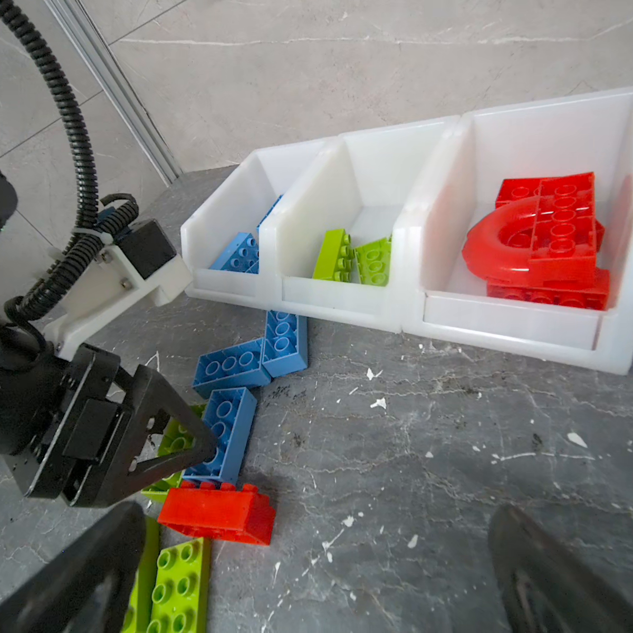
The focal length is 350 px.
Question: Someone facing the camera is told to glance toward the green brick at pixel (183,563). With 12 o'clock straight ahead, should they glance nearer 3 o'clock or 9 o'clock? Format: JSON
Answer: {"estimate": "3 o'clock"}

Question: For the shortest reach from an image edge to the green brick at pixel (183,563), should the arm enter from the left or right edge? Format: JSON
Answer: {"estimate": "left"}

